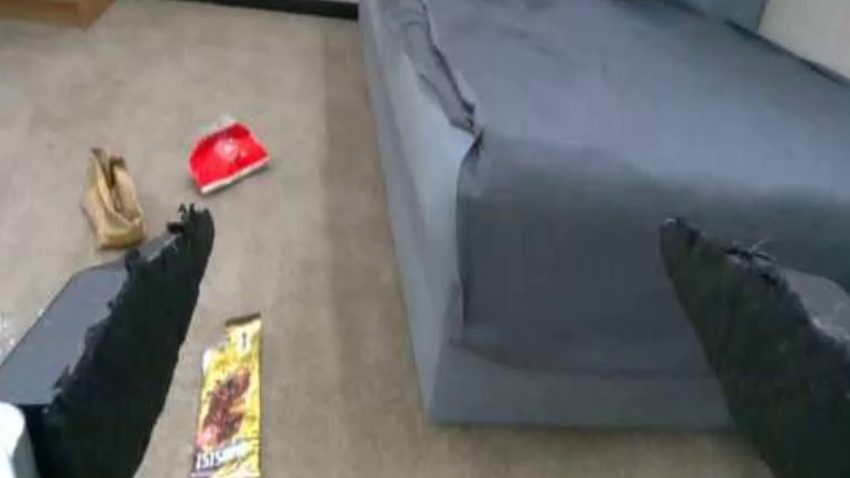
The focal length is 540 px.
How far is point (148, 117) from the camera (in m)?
1.195
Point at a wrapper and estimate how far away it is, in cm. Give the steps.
Position in the image: (229, 405)
Edge pixels: (197, 405), (262, 405)
Size in pixels = 262 - 197 = 65 px
True size ≈ 7.9 cm
Distance from the camera = focal length × true size / size in pixels = 540 × 7.9 / 65 = 65.6 cm
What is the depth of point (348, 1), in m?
1.910
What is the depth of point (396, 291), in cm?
87.9
